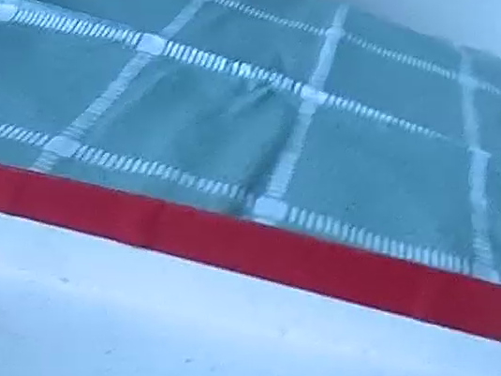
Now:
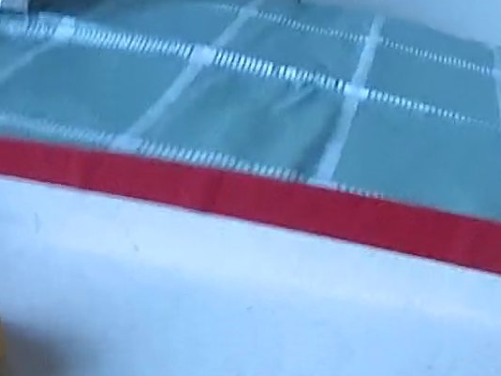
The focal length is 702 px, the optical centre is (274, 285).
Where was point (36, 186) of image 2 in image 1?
out of view
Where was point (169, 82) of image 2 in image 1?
[115, 74]
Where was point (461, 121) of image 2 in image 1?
[424, 133]
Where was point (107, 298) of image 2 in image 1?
[31, 342]
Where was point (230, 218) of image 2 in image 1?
[171, 254]
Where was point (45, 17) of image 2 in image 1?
out of view
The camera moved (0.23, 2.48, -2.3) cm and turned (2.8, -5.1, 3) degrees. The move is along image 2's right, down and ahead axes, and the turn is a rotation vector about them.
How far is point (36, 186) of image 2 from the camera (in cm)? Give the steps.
Match in image 1: out of view, so can't triangulate
Depth ≈ 23.6 cm
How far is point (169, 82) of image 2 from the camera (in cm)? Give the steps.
Match in image 1: (115, 74)
Lens distortion: too large to triangulate
Depth ≈ 36.3 cm
